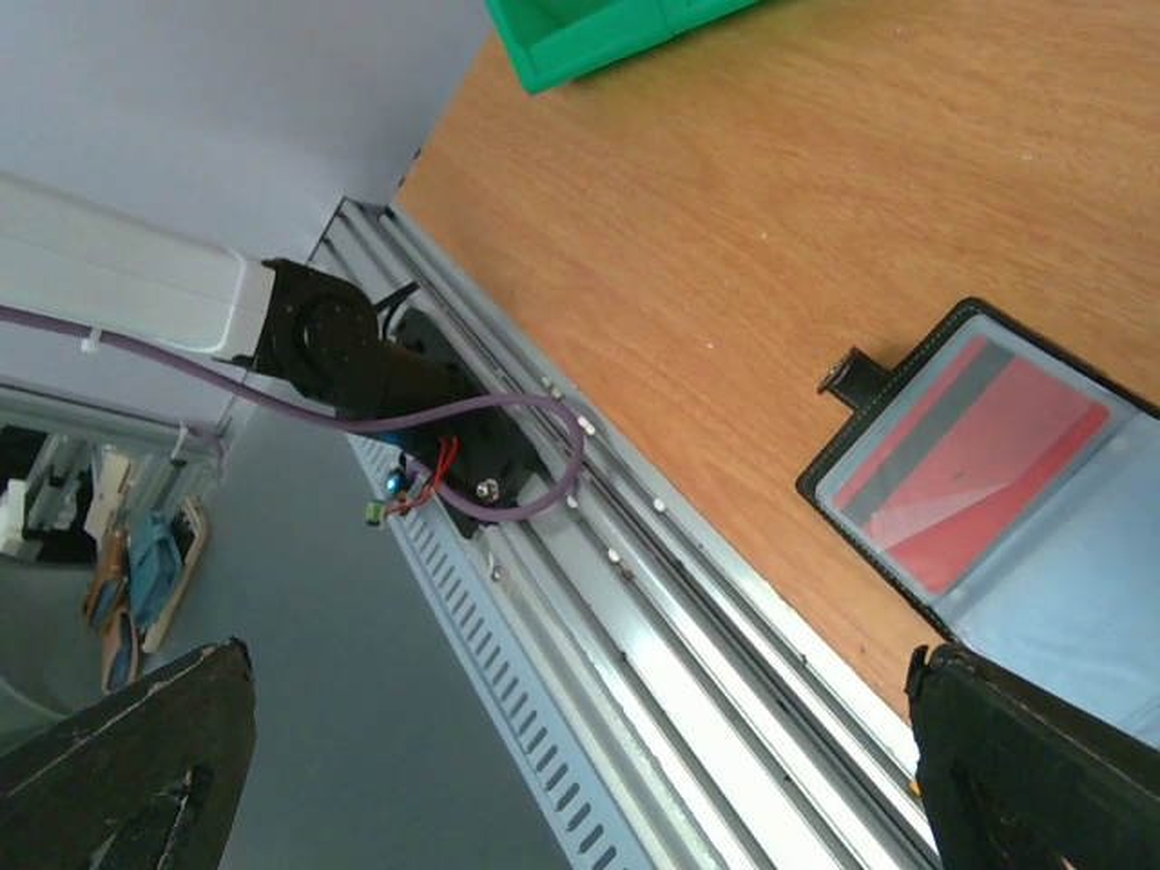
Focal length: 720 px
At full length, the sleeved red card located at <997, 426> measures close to 3.4 inches.
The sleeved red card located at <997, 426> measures 2.1 inches across.
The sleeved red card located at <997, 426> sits 10.0 inches from the camera.
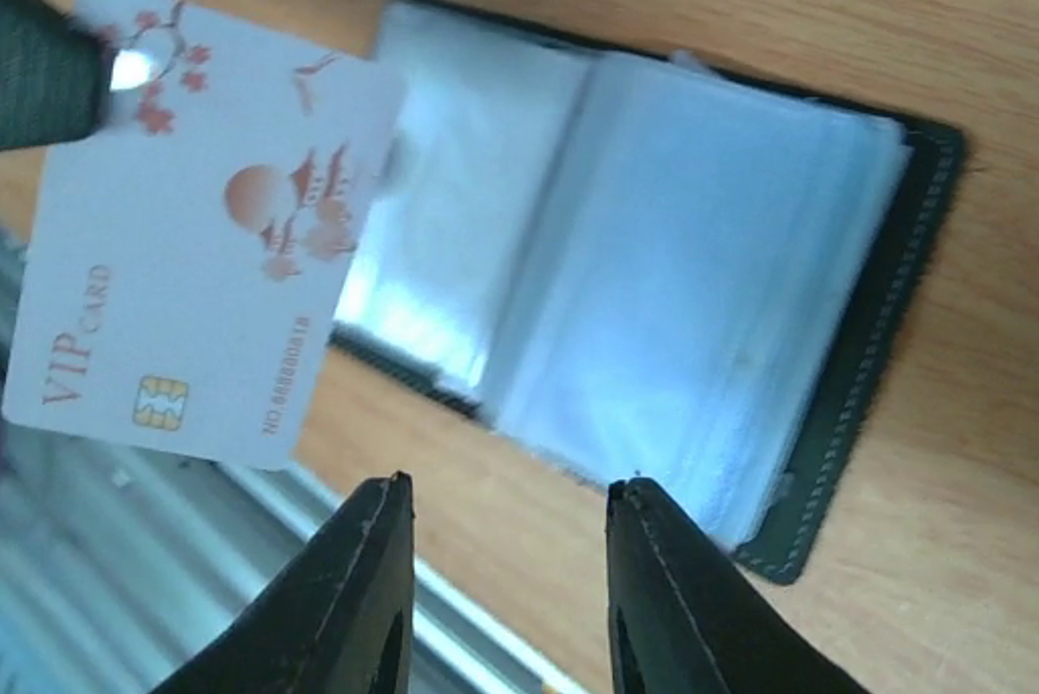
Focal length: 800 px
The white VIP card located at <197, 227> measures 2.1 inches across.
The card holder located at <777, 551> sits 6.6 inches from the camera.
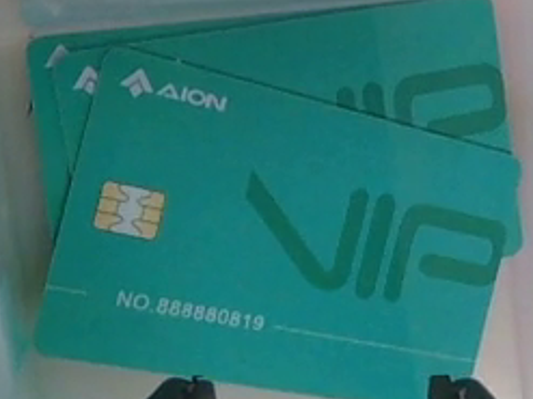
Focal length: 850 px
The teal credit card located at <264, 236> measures 2.1 inches across.
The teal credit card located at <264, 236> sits 6.2 inches from the camera.
